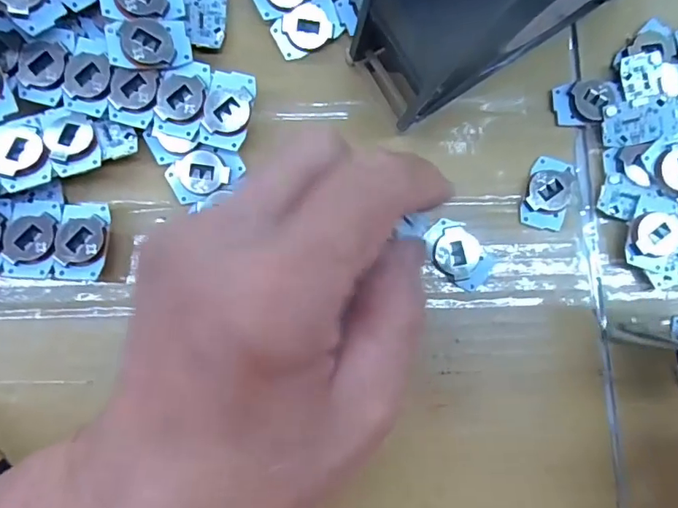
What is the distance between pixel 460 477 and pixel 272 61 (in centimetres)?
18.5

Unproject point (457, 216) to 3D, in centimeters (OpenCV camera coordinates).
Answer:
(4.8, -1.6, 20.6)

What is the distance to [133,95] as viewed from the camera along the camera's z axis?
190mm

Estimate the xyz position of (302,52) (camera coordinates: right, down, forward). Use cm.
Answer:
(-1.5, -8.6, 21.1)

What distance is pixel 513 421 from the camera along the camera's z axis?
0.668ft

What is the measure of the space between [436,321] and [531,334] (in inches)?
1.58

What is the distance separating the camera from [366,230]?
0.125 meters

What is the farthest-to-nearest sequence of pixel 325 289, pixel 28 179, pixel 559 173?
pixel 559 173, pixel 28 179, pixel 325 289

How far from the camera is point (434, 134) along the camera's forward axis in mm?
212

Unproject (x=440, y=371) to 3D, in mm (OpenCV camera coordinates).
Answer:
(40, 47, 202)

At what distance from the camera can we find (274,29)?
0.208 meters

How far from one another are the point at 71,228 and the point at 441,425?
16.0 cm

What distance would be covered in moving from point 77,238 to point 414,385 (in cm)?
14.0

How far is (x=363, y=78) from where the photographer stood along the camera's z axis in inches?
8.39

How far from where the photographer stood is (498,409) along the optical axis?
204 millimetres

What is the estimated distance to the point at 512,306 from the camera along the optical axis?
0.206 meters

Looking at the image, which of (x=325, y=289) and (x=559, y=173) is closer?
(x=325, y=289)

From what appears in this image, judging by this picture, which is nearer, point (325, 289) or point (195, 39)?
point (325, 289)

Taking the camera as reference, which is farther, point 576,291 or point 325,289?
point 576,291

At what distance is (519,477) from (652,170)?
13.3cm

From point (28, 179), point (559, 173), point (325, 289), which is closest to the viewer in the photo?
point (325, 289)

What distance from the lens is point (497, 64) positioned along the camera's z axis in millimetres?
214

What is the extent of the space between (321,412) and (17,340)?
14.4cm
